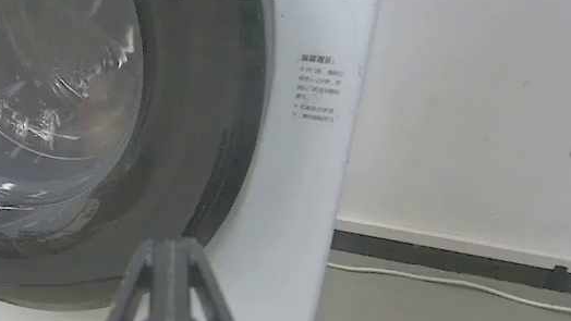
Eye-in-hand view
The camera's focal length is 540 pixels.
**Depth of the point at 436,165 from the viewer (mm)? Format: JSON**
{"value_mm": 984}

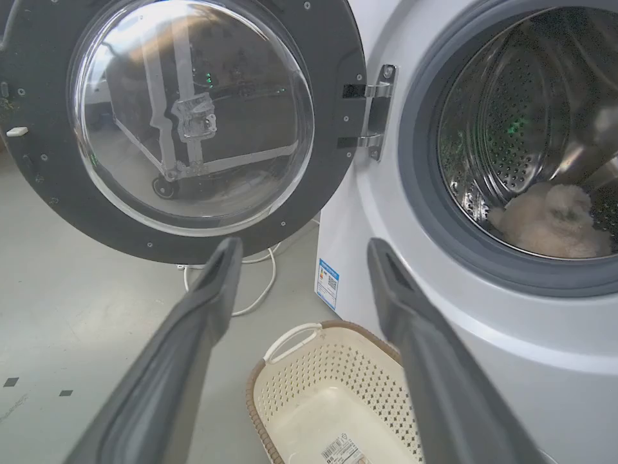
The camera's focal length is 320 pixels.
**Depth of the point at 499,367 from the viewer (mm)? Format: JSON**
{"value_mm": 427}

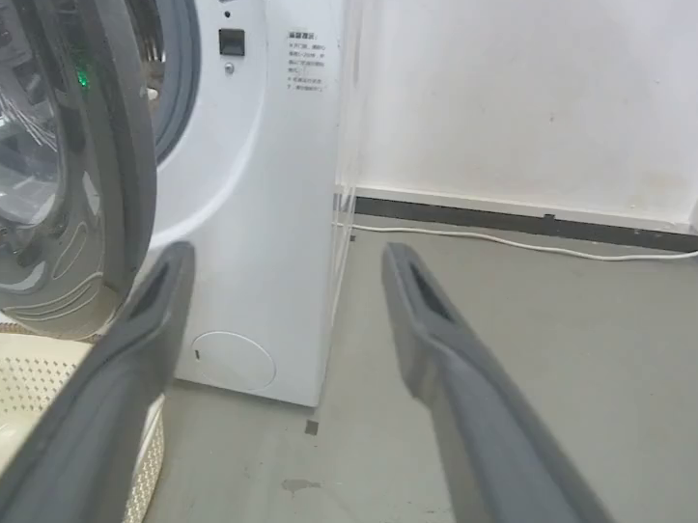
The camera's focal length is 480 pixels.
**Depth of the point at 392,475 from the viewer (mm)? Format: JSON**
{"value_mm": 617}

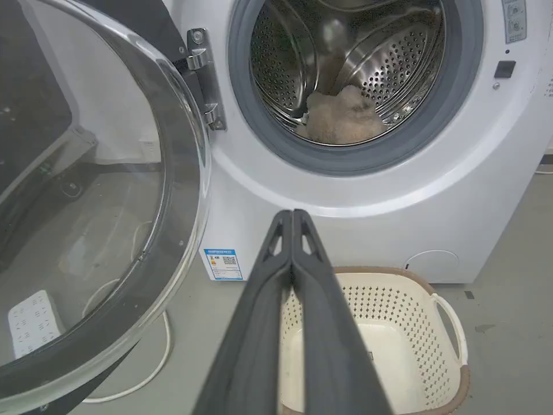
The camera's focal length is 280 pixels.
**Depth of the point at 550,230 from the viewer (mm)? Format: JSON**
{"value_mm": 722}

